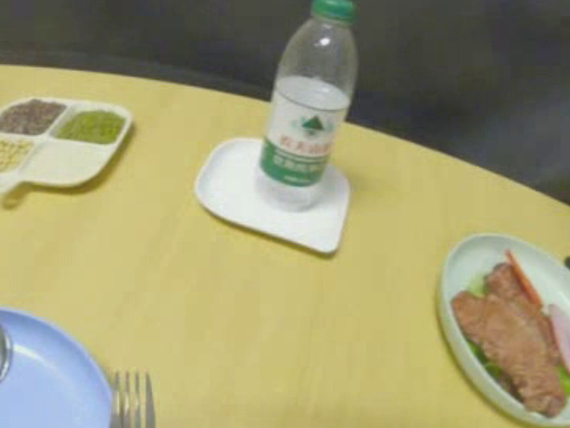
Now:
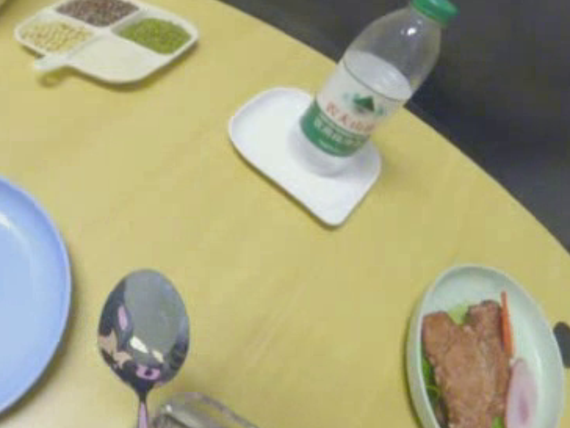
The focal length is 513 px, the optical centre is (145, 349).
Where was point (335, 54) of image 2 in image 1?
[262, 91]
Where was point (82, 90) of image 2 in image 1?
[45, 201]
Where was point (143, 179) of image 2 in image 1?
[137, 267]
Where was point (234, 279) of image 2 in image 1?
[264, 335]
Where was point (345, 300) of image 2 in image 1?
[374, 318]
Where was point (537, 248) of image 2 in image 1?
[517, 204]
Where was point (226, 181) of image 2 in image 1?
[214, 245]
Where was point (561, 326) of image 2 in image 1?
out of view
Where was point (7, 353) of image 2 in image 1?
out of view
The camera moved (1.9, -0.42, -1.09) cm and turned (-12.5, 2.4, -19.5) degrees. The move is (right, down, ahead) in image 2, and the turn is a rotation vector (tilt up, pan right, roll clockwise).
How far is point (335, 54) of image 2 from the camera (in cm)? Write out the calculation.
Match in image 1: (262, 91)
Lens distortion: too large to triangulate
Depth ≈ 54.0 cm
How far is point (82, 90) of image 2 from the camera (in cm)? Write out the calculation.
Match in image 1: (45, 201)
Lens distortion: too large to triangulate
Depth ≈ 41.6 cm
